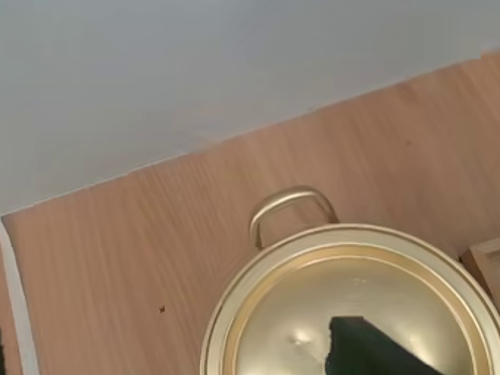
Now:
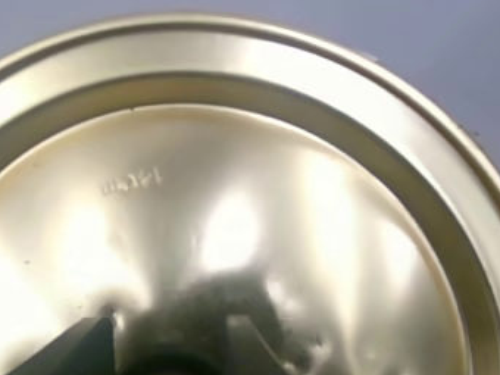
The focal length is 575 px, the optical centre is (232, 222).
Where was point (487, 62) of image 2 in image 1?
out of view
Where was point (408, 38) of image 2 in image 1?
out of view
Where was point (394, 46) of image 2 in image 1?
out of view
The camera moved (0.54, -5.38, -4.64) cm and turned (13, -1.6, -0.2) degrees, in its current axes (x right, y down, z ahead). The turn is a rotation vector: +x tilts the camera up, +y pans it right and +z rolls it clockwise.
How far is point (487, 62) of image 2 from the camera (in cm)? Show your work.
In image 1: out of view, so can't triangulate
Estimated depth ~ 32.8 cm
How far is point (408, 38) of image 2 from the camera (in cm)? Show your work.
In image 1: out of view, so can't triangulate
Estimated depth ~ 29.4 cm
